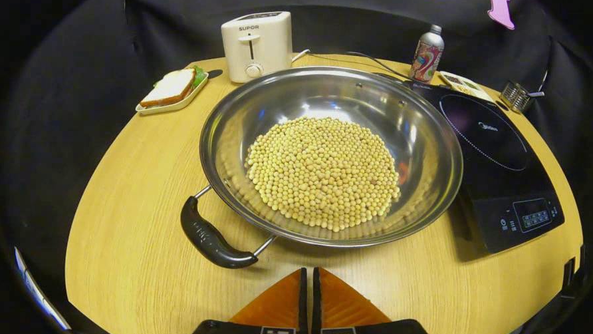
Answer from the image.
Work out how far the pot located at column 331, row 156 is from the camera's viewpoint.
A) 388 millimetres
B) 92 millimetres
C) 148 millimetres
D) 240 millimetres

D

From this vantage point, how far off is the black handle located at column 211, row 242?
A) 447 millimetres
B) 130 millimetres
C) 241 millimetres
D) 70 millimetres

B

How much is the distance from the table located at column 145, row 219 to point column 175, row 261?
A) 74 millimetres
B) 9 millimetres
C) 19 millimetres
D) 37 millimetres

A

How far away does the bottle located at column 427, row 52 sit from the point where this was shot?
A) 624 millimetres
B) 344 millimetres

B

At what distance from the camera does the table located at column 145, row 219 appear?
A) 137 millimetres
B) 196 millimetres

B

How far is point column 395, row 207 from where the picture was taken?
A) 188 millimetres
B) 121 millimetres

A

